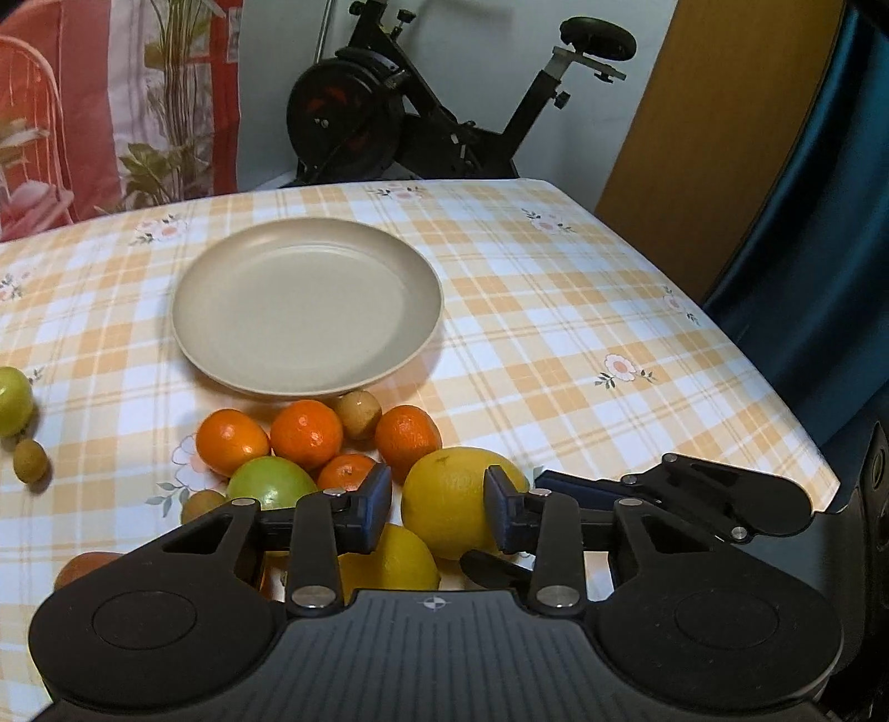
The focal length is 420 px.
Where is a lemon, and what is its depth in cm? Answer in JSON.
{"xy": [443, 497], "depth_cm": 15.9}
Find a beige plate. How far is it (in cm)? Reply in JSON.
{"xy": [294, 306], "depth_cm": 29.3}
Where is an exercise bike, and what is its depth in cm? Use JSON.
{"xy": [350, 126], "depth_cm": 115.1}
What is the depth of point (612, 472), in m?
0.254
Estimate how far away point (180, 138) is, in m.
0.656
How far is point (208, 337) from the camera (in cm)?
25.5
